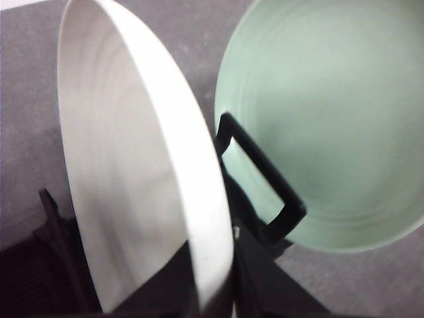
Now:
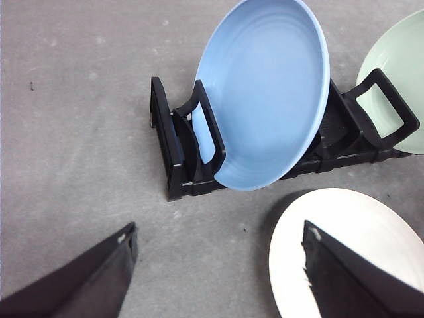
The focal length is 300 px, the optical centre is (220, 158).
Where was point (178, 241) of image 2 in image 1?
out of view
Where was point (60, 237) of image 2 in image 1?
out of view
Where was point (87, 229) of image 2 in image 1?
out of view
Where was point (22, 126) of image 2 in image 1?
out of view
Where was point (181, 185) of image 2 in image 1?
out of view
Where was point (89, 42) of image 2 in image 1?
out of view
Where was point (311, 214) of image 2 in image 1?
out of view
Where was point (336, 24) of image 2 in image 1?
[198, 31]
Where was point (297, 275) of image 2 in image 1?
out of view
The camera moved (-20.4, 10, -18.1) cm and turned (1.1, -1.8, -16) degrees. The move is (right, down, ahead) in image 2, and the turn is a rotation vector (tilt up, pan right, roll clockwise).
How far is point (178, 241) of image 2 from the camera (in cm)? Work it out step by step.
Match in image 1: out of view, so can't triangulate
Estimated depth ≈ 32.9 cm
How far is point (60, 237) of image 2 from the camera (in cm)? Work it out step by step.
Match in image 1: out of view, so can't triangulate
Estimated depth ≈ 30.5 cm
